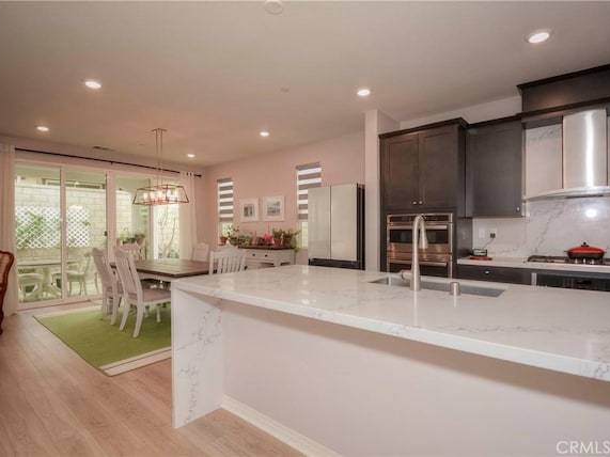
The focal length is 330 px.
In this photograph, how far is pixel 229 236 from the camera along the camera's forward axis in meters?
6.34

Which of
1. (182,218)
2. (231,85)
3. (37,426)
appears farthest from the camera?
(182,218)

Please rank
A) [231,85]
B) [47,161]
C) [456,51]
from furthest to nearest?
[47,161] → [231,85] → [456,51]

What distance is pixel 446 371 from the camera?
4.42ft

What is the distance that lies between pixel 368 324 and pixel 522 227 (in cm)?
320

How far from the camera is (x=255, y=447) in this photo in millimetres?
1843

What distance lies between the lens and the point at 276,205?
5739 mm

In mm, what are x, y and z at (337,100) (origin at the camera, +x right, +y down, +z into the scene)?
(345, -1371, 3517)

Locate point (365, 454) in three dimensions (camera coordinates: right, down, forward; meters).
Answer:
(0.30, 1.10, 1.60)

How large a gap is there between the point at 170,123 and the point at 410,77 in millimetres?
2941

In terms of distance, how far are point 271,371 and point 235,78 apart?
8.12 ft

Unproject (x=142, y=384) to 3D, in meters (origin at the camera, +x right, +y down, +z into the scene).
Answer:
(-1.27, 1.23, 2.58)

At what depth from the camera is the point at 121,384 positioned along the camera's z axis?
102 inches

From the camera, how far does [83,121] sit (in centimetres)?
409

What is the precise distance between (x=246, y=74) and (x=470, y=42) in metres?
1.81

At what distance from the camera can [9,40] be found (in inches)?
92.8

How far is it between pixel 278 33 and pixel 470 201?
2571 millimetres

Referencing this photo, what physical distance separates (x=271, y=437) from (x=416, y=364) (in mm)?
1058

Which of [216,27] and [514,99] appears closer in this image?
[216,27]

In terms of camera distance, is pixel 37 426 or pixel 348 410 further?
pixel 37 426

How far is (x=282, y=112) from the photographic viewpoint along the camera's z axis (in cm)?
385

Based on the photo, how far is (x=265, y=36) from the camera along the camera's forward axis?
2.34 meters

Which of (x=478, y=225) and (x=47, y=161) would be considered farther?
(x=47, y=161)
